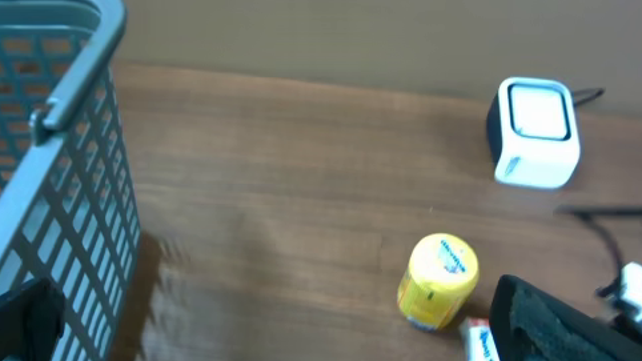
The forward distance from the fingertips along the gripper's axis to the red-and-white packet at pixel column 481, row 352 is 0.191 m.
In this image, the depth of the yellow container at pixel column 442, row 272 is roughly 0.365 m.
For the arm to point straight at the red-and-white packet at pixel column 481, row 352, its up/down shift in the gripper's own frame is 0.258 m down.
The horizontal offset in the image from the tool tip to the red-and-white packet at pixel column 481, row 352 is 0.182 m right.
The side-to-side move that centers the gripper on the yellow container at pixel column 442, row 272 is 0.142 m right.
